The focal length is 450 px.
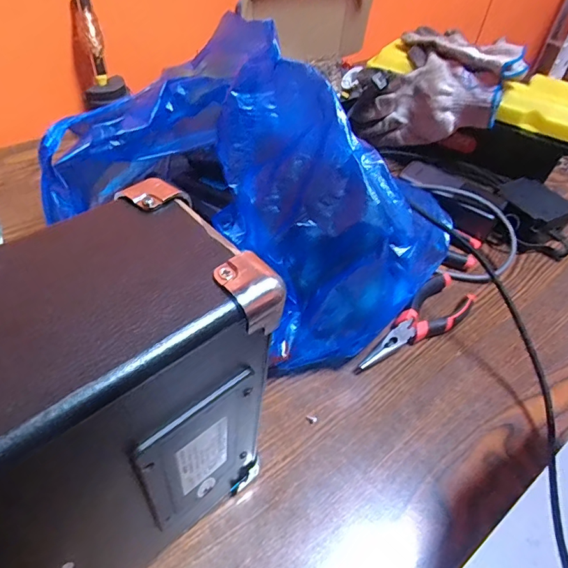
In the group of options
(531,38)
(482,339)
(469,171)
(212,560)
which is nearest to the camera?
(212,560)

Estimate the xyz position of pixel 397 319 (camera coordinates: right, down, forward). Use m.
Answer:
(0.112, 0.035, 0.439)

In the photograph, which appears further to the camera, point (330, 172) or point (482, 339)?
point (482, 339)

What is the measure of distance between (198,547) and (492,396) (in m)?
0.28

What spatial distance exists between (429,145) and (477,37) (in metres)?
1.07

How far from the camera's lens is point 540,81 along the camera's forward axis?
510 millimetres

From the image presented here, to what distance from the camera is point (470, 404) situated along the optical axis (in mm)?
395

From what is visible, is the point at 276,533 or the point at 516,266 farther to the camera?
the point at 516,266

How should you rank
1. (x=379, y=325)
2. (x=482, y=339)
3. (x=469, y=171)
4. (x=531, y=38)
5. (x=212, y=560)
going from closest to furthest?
1. (x=212, y=560)
2. (x=379, y=325)
3. (x=482, y=339)
4. (x=469, y=171)
5. (x=531, y=38)

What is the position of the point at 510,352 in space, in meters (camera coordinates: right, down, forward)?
(0.220, 0.067, 0.433)

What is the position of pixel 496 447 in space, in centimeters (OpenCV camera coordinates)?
(17.7, 13.6, 37.0)

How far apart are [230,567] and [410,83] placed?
56.9cm

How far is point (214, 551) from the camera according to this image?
305mm

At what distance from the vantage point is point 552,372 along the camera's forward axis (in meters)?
0.42

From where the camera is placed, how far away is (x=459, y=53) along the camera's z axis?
52.8 centimetres

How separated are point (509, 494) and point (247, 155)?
0.34m

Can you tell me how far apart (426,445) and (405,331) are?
0.342ft

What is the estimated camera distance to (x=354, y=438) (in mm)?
368

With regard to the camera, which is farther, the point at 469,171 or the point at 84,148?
the point at 469,171

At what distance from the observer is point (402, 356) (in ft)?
1.39

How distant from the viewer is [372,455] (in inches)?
14.16

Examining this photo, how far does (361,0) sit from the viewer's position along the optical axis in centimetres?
71.4

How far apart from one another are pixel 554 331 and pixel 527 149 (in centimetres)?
24.7
